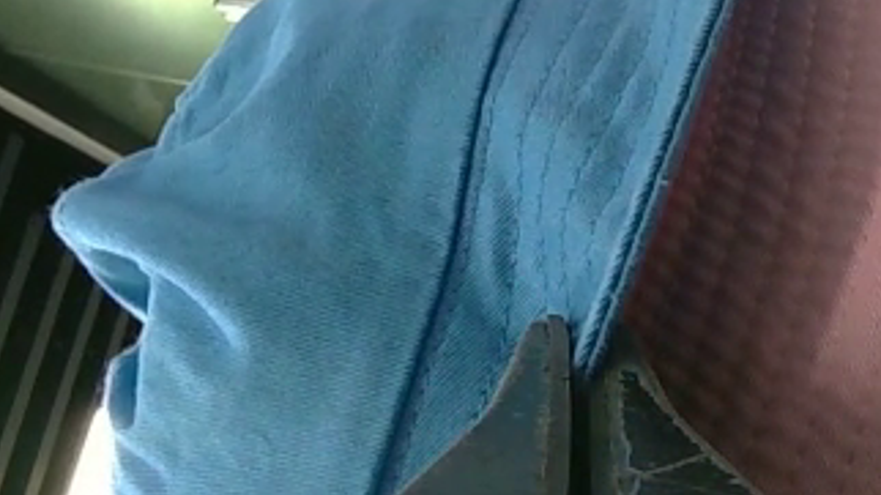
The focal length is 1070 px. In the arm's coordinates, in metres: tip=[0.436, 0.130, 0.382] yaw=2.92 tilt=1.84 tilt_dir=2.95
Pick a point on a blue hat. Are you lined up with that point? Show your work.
Blue hat: pixel (411, 165)
Going straight down, the gripper lands at: (588, 356)
Offset right in the picture: about 0.023 m (measured parallel to the ground, though from here the point appears left of the landing spot)
Offset up in the picture: about -0.003 m
Picture right, in the arm's axes = (cos(yaw), sin(yaw)) = (cos(2.92), sin(2.92)) = (-0.976, 0.220)
Picture up, in the arm's axes = (-sin(yaw), cos(yaw)) = (-0.220, -0.976)
Move = offset right * picture right + offset up * picture up = 0.023 * (-0.976, 0.220) + (-0.003) * (-0.220, -0.976) = (-0.022, 0.008) m
New position = tip + move = (0.436, 0.130) + (-0.022, 0.008) = (0.414, 0.138) m
Length of the move = sqrt((-0.022)^2 + 0.008^2) = 0.023 m
Lined up (within 0.02 m)? 0.023 >= 0.02, so no
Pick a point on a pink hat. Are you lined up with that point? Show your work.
Pink hat: pixel (849, 285)
Going straight down, the gripper lands at: (588, 356)
Offset right in the picture: about 0.010 m
Offset up in the picture: about -0.014 m (measured parallel to the ground, though from here the point appears above the landing spot)
Picture right, in the arm's axes = (cos(yaw), sin(yaw)) = (cos(2.92), sin(2.92)) = (-0.976, 0.220)
Picture up, in the arm's axes = (-sin(yaw), cos(yaw)) = (-0.220, -0.976)
Move = offset right * picture right + offset up * picture up = 0.010 * (-0.976, 0.220) + (-0.014) * (-0.220, -0.976) = (-0.007, 0.016) m
New position = tip + move = (0.436, 0.130) + (-0.007, 0.016) = (0.429, 0.146) m
Length of the move = sqrt((-0.007)^2 + 0.016^2) = 0.017 m
Lined up (within 0.02 m)? 0.017 < 0.02, so yes
